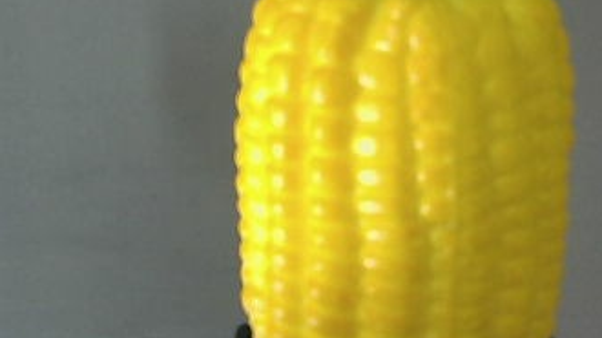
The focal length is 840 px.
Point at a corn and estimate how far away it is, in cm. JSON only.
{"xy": [404, 103], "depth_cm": 11.3}
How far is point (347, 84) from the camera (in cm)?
11.4
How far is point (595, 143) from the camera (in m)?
0.236
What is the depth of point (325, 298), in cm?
11.9
